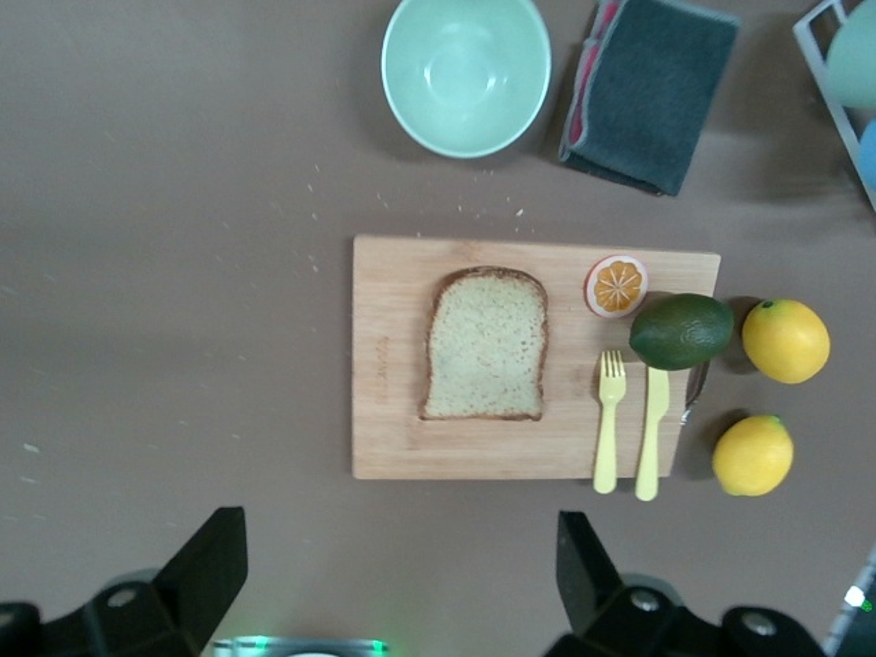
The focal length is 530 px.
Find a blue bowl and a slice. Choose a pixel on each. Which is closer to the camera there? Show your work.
Blue bowl: pixel (463, 62), depth: about 40.6 cm
Slice: pixel (487, 322), depth: about 46.8 cm
Depths: 40.6 < 46.8
Answer: blue bowl
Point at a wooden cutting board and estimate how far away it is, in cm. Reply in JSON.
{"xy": [397, 270], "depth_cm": 45.6}
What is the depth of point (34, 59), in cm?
39.4
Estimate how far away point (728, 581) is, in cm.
62.8
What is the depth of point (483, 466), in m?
0.53
